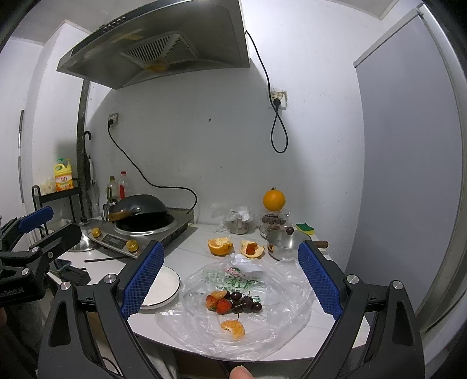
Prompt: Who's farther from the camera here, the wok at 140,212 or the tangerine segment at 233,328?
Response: The wok is deeper.

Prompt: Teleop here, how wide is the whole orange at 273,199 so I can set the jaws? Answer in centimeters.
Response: Around 9.2 cm, I'd say.

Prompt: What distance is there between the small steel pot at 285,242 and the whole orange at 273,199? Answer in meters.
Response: Best guess: 0.190 m.

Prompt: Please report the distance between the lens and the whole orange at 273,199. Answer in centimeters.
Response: Maybe 71.0 cm.

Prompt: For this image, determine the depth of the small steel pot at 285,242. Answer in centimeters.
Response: 58.3 cm or so.

